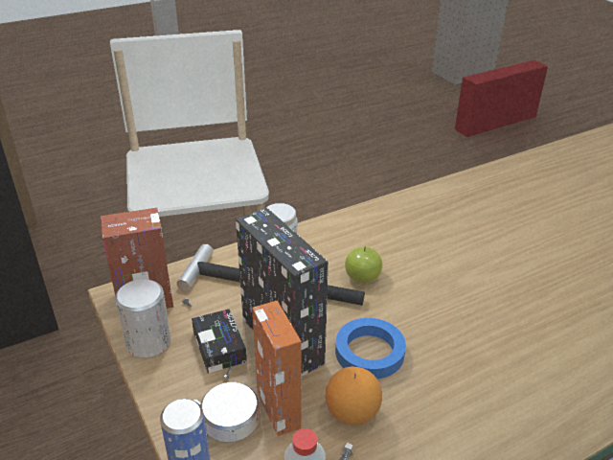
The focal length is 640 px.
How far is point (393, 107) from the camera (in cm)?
360.0
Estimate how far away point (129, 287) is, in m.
1.012
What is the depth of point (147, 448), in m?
1.809
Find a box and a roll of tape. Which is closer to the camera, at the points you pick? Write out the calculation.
Box: pixel (283, 280), depth ≈ 91.2 cm
Roll of tape: pixel (371, 330), depth ≈ 107.3 cm
Depths: 91.2 < 107.3
Closer to the camera: box
